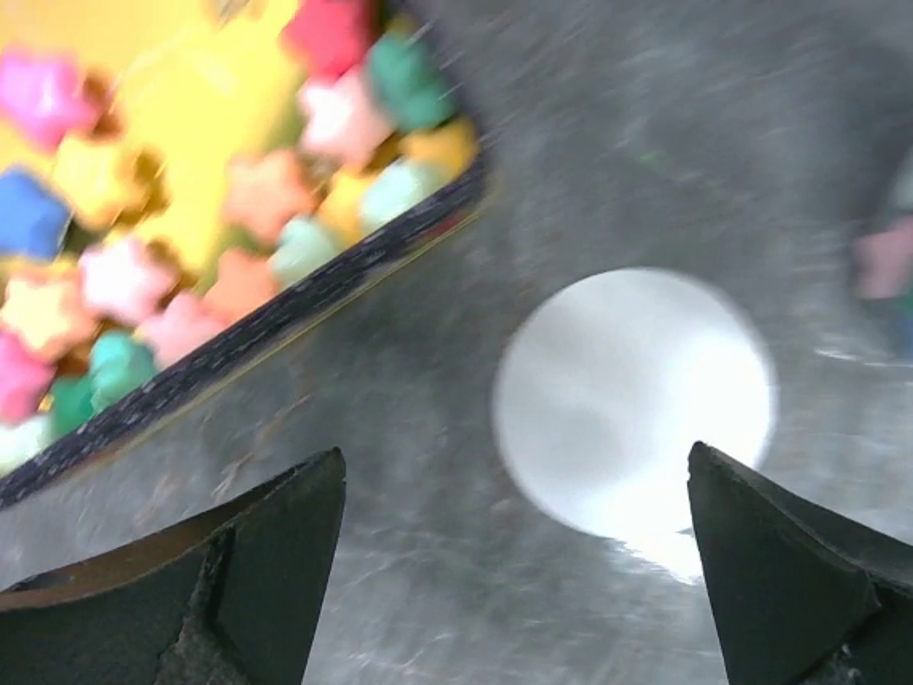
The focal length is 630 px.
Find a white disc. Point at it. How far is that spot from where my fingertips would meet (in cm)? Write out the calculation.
Where the fingertips would meet: pixel (515, 464), depth ≈ 14.9 cm
White disc: pixel (638, 364), depth ≈ 18.4 cm
Ahead = object depth − fingertip depth = 18.4 − 14.9 = 3.5 cm
Right of the fingertips ≈ 3.6 cm
Down from the fingertips ≈ -2.5 cm
Straight-line distance = √(ahead² + right² + down²) = √(3.5² + 3.6² + (-2.5)²) = 5.6 cm
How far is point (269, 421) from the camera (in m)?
0.19
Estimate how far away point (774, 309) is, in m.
0.18
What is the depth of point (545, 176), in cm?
17.7
